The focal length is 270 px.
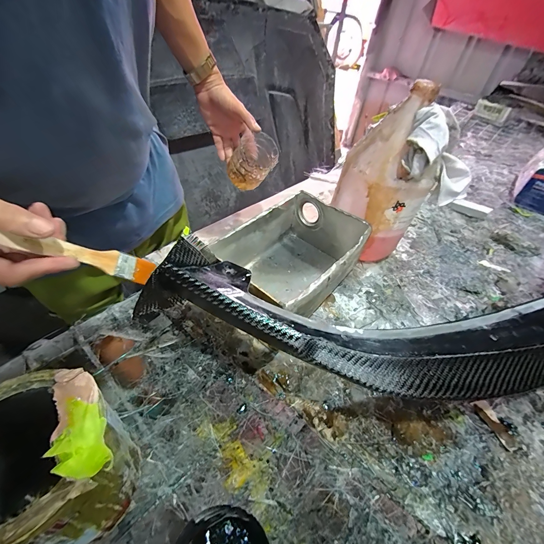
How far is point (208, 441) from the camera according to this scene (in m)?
0.301

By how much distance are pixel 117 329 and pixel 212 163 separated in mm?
1124

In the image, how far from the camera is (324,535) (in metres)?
0.260

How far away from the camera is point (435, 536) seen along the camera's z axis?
253 mm

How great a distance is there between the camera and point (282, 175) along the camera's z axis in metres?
1.651

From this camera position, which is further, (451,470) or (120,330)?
(120,330)

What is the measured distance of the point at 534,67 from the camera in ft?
5.943

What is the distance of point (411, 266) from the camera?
55.3 centimetres

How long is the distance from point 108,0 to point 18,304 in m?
0.934

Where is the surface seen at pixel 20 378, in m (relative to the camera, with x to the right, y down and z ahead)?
(-0.194, 0.082, 0.206)

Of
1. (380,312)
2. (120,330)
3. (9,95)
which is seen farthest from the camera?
(380,312)

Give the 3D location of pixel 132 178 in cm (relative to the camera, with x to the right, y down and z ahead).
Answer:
(-21.1, -14.1, 40.3)

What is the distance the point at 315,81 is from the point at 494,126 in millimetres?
949

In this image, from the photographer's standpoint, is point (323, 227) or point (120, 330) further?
point (323, 227)

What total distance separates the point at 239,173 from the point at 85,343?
0.376 metres

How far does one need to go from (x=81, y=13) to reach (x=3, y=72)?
0.073m

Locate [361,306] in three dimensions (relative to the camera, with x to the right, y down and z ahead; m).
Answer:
(0.156, 0.061, 0.466)

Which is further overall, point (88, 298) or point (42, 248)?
point (88, 298)

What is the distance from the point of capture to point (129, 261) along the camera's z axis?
0.291m

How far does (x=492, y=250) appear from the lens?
1.960 feet

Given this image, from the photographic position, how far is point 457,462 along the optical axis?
299 mm

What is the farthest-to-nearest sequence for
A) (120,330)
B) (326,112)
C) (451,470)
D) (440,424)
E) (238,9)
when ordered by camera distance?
(326,112), (238,9), (120,330), (440,424), (451,470)

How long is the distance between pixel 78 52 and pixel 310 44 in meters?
1.693
